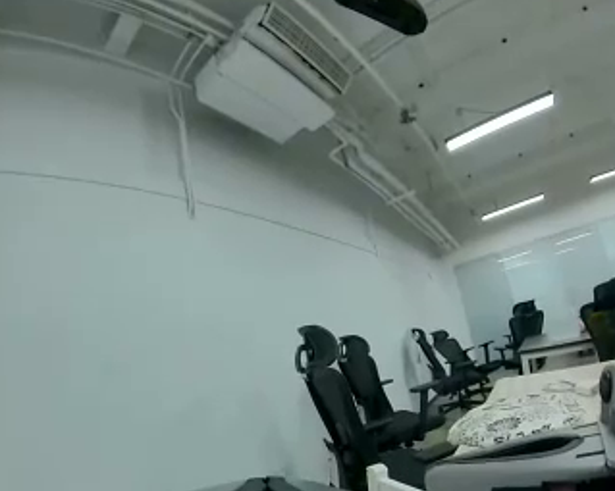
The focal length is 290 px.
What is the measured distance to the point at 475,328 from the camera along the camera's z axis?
5.531 m

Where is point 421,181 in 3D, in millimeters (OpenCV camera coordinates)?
(1931, -1137, 5134)

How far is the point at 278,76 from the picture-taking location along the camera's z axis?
1.849 m

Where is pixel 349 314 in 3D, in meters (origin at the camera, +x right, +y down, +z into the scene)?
(0.383, 0.594, 2.532)

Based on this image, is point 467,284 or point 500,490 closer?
point 500,490

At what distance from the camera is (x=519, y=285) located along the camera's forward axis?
5.275 meters

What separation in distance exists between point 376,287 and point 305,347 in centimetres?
224.4

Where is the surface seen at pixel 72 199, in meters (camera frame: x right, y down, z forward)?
(-1.035, -0.281, 1.111)

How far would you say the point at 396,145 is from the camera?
4039mm

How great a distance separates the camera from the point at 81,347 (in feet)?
2.860

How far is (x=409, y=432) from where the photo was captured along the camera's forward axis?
1.546 meters

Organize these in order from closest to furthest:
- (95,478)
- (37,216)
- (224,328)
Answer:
(95,478), (37,216), (224,328)

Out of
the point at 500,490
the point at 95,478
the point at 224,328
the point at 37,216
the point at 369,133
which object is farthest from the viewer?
the point at 369,133

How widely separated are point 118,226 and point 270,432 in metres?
1.360

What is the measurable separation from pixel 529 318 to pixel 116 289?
3.866 m

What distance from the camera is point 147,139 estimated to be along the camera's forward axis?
1597 millimetres

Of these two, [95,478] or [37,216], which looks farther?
[37,216]

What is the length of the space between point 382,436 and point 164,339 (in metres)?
1.385

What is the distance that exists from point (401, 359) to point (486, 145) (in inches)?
136.76

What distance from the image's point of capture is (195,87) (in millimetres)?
1876

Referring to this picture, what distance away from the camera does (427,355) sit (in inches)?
117.76

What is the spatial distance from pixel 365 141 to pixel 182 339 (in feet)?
8.560

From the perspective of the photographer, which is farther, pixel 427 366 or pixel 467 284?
pixel 467 284
